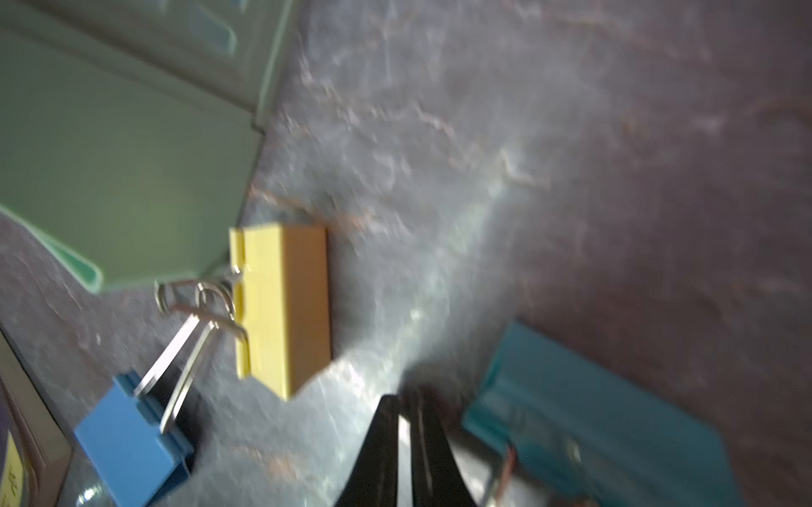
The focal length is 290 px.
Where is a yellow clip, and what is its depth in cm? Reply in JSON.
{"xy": [277, 254], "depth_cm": 9.0}
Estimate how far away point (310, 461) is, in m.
0.116
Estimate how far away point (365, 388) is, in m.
0.105
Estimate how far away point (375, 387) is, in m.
0.104
